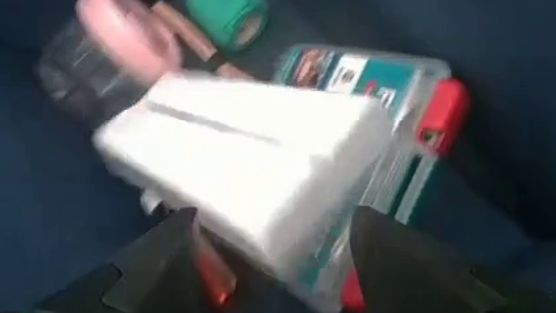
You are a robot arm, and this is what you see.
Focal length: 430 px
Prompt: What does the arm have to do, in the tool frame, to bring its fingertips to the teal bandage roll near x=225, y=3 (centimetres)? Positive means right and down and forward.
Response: (-1.7, -4.6, 21.0)

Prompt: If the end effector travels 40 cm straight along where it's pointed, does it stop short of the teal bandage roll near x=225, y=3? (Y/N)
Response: N

